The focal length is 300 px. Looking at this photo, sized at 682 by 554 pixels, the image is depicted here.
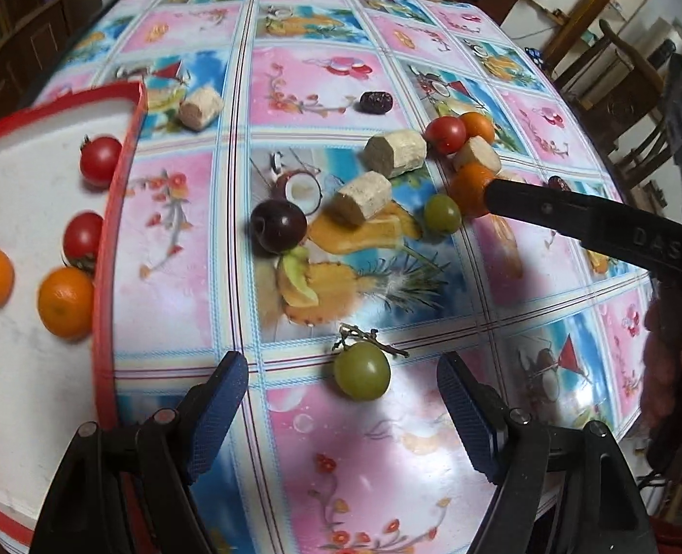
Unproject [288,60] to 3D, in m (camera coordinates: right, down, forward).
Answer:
(-0.047, -0.192, 0.212)

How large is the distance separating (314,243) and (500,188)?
3.96 inches

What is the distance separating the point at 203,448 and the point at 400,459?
10.3 centimetres

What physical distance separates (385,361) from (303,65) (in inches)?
9.55

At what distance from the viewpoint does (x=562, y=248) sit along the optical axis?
0.706ft

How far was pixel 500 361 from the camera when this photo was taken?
0.537 ft

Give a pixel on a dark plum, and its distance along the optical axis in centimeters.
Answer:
(278,226), 13.6 centimeters

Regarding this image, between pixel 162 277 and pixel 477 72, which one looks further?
pixel 477 72

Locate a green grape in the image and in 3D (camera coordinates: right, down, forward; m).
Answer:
[362,370], at (0.009, 0.041, 0.125)

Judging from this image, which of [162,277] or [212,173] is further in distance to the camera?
[212,173]

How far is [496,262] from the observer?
0.188 meters

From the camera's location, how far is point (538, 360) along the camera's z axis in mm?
170

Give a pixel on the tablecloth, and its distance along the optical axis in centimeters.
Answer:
[370,481], 12.5 centimeters

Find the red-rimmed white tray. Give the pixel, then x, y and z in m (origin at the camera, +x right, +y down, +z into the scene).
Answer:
[103, 287], at (-0.108, 0.005, 0.105)

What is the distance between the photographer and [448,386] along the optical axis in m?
0.100

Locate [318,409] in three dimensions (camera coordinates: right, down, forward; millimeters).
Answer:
(-11, 63, 134)

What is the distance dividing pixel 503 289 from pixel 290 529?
0.633 feet

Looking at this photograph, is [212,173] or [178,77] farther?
[178,77]

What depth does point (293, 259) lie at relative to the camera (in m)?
0.155

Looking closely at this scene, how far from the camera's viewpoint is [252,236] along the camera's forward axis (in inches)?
6.07

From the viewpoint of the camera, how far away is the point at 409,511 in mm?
121
